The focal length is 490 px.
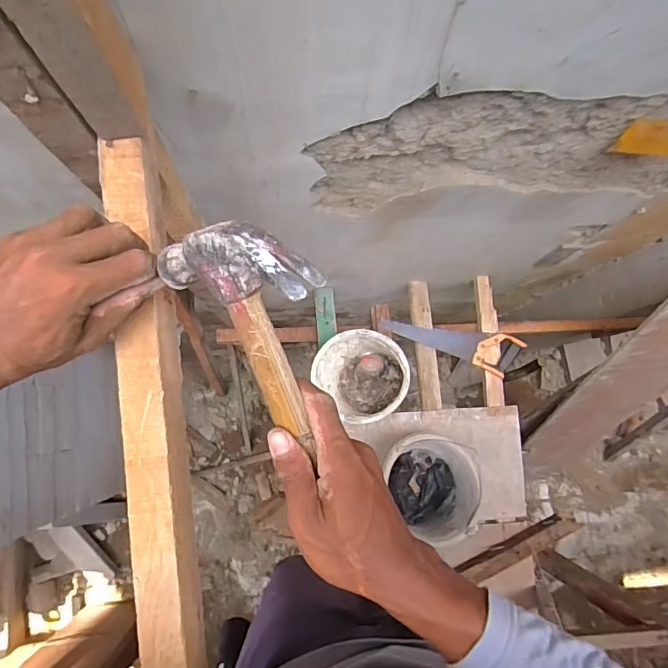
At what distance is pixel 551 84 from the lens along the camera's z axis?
1.864 feet

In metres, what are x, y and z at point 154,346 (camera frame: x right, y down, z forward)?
(-0.143, 0.010, 0.391)

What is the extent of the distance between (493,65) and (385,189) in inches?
11.96

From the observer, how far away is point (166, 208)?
54.0cm

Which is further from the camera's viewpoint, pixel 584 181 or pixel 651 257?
pixel 651 257

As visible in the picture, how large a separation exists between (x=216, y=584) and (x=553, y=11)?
98.88 inches

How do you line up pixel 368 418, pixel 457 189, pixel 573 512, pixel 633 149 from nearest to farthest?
pixel 633 149
pixel 457 189
pixel 368 418
pixel 573 512

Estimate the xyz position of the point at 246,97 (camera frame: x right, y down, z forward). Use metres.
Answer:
(-0.097, -0.263, 0.544)

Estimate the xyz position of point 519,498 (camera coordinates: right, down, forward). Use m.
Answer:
(0.509, 0.453, 1.343)

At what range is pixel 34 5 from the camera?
0.274 metres

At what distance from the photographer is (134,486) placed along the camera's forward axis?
0.371m

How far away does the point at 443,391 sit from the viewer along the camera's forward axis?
2.546 m

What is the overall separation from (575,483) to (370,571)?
263.1cm

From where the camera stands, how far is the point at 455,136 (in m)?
0.677

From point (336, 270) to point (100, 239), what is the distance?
928mm

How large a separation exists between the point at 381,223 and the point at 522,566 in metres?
1.006

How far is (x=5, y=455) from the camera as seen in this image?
122.8cm

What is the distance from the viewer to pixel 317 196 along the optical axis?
0.806m

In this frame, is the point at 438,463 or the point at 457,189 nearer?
the point at 457,189

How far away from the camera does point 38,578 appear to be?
2230 millimetres

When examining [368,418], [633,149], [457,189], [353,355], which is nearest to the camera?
[633,149]

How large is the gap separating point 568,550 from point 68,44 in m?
2.894

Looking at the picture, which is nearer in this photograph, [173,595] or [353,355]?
[173,595]
